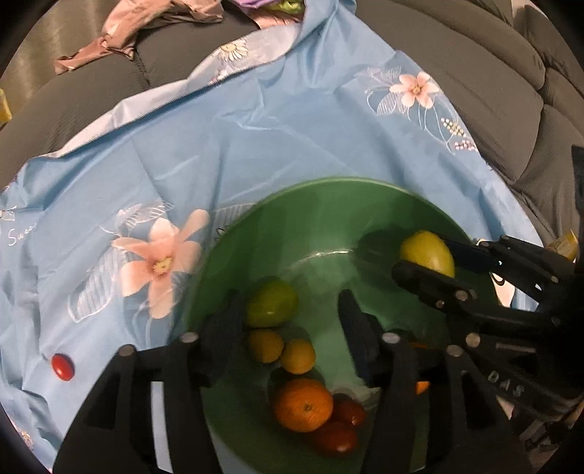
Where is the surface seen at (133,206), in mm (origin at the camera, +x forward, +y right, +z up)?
(214, -189, 37)

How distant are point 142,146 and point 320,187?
0.985 feet

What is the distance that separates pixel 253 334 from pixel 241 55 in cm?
44.9

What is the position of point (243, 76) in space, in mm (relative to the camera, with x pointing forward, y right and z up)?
(341, -95, 313)

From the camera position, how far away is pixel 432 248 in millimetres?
115

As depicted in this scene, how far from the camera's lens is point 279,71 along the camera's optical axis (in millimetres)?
347

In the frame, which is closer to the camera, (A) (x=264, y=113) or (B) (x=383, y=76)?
(A) (x=264, y=113)

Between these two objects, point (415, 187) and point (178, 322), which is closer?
point (178, 322)

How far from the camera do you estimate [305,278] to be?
0.181m

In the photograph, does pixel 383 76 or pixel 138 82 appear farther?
pixel 383 76

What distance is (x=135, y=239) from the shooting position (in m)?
0.174

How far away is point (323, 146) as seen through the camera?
0.291 m

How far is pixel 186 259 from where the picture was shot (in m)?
0.160

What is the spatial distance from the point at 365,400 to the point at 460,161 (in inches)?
15.21

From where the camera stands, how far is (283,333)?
0.530 ft

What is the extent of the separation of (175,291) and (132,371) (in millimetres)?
97

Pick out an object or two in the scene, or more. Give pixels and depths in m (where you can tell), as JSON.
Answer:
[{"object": "green bowl", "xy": [329, 204], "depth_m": 0.159}, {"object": "lime", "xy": [272, 303], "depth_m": 0.153}, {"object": "tomato", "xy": [63, 366]}, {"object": "grey sofa", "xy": [493, 73]}, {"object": "blue floral cloth", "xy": [219, 146], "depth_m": 0.247}]

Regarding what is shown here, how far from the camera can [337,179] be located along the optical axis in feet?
0.490
